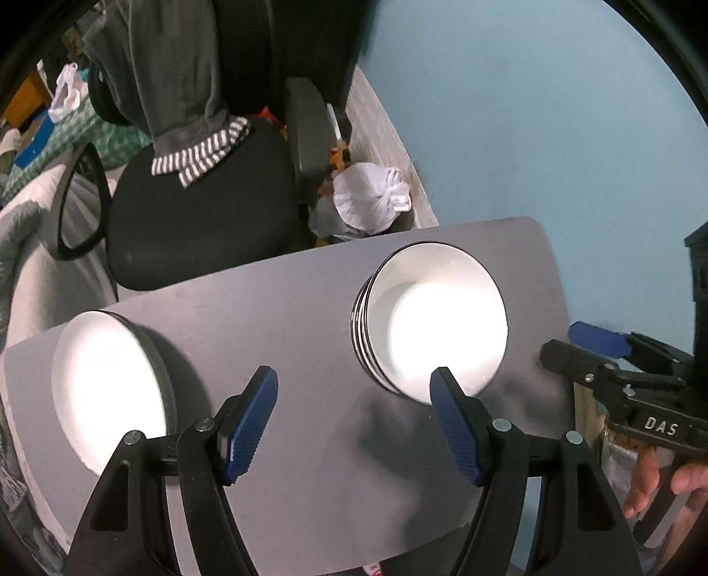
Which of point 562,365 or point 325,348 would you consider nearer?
point 562,365

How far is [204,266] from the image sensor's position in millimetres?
459

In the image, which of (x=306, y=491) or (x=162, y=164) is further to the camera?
(x=162, y=164)

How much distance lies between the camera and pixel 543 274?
0.311 m

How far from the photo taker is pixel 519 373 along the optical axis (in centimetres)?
28.1

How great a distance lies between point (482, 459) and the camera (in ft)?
0.203

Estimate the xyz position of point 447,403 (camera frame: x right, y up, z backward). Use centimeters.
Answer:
(3.6, -4.0, -9.3)

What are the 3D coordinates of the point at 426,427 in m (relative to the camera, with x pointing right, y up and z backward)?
(0.077, -0.133, -0.251)

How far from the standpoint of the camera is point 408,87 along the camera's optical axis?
498mm

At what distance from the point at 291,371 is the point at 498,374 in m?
0.231

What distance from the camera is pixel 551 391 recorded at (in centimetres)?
28.6

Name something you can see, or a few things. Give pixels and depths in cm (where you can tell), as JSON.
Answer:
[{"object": "dark garment", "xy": [177, 80]}, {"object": "grey tabletop", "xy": [288, 310], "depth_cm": 24.7}, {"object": "tied white plastic bag", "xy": [372, 195], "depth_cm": 64.0}, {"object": "pale blue wall", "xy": [553, 111]}, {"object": "black office chair", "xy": [199, 222], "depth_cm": 45.7}]

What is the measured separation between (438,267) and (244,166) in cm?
48.0

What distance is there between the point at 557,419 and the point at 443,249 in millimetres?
330

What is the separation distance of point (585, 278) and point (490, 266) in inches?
6.16

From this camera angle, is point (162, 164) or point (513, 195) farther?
point (162, 164)

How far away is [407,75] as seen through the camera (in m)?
0.478

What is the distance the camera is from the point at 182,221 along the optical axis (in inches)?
17.72
